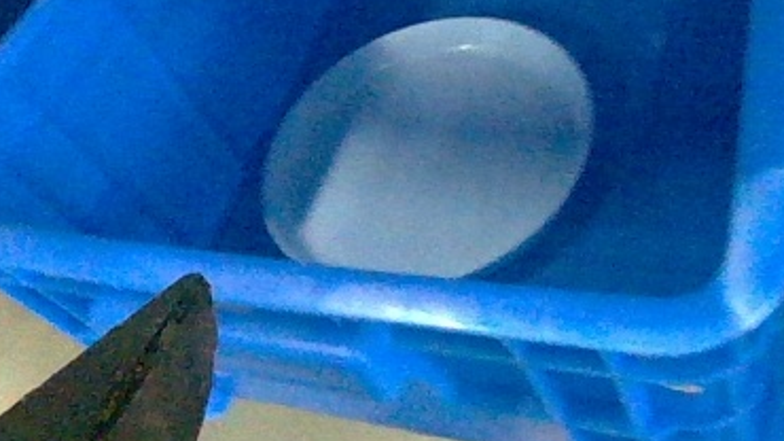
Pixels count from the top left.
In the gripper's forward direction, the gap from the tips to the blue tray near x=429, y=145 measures 329 mm.
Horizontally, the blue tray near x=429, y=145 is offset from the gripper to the left.
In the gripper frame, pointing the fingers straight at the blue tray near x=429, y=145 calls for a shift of 48 mm left and 184 mm down.
